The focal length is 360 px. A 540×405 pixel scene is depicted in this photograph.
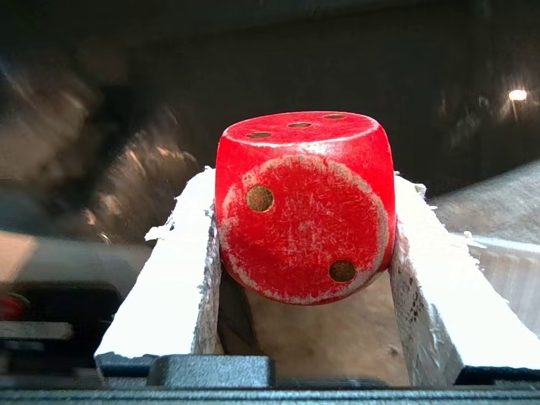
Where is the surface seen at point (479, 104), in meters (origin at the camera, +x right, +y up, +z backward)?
(0.105, 0.049, -0.181)

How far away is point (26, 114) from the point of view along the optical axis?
0.663 ft

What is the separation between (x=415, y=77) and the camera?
0.594 feet

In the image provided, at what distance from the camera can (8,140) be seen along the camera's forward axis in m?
0.208

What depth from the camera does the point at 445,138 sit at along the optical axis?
0.603 ft

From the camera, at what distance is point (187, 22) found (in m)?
0.185

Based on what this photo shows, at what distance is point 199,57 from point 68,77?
0.073 m

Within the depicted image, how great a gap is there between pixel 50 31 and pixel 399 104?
0.187 meters

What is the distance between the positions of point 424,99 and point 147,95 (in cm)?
14.3

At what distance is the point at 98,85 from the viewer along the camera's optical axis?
193 millimetres

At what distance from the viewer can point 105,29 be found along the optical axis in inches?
7.42

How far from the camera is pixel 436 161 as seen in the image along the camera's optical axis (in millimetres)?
185

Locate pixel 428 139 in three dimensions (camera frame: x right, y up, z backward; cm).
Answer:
(8.1, 3.2, -18.4)
